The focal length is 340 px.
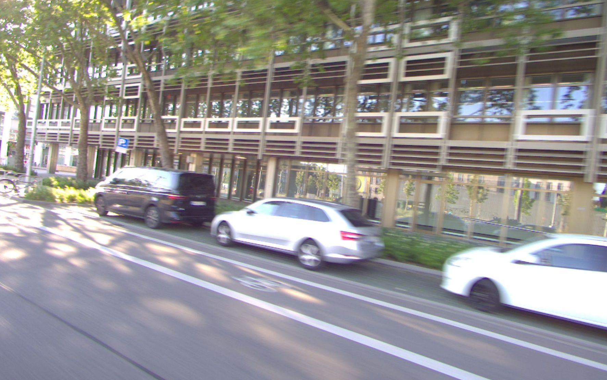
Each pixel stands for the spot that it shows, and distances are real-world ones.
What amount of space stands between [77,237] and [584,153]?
16.8 meters

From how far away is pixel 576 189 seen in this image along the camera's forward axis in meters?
12.8

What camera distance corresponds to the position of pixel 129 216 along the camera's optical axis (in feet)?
37.6

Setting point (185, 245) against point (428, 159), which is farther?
point (428, 159)

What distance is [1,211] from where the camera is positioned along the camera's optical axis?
10544 mm

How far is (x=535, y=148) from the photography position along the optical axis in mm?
12590

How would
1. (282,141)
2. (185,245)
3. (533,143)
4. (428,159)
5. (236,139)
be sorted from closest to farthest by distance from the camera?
(185,245)
(533,143)
(428,159)
(282,141)
(236,139)

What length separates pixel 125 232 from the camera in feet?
32.1

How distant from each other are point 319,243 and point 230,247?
2853mm

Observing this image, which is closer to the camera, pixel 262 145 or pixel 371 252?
pixel 371 252

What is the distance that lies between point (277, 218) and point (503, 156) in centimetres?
1101

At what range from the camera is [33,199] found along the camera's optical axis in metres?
14.0

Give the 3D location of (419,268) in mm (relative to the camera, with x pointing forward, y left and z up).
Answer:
(8460, -2962, -1910)

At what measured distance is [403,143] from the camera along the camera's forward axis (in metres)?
15.3

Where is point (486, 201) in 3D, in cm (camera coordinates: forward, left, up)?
(2140, -1180, -71)

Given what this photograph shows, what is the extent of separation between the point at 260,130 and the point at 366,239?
45.5 feet

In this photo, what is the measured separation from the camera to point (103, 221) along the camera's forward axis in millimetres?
11689

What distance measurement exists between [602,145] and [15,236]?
1719 cm

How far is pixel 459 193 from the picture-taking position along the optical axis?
22.3 m

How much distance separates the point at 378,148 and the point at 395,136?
3.04ft

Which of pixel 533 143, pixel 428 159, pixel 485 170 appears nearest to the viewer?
pixel 533 143

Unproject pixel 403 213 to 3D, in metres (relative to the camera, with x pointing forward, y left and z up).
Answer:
(24.28, -7.24, -1.62)
